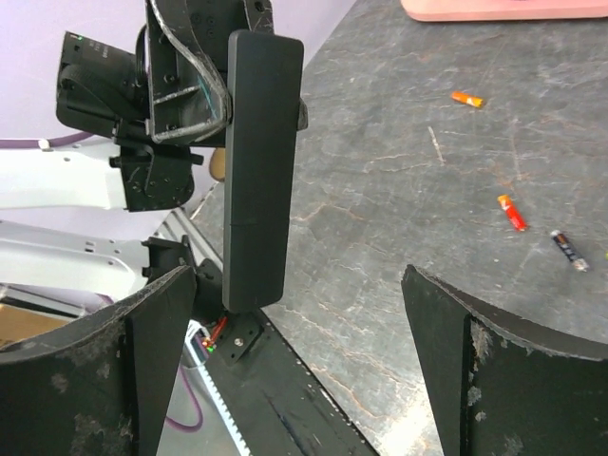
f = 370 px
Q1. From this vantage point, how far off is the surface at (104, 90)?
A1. Around 28.4 centimeters.

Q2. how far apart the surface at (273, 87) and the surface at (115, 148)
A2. Around 22.0 centimeters.

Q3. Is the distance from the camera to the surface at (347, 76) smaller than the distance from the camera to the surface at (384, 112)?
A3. No.

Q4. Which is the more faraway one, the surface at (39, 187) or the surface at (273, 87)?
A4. The surface at (39, 187).

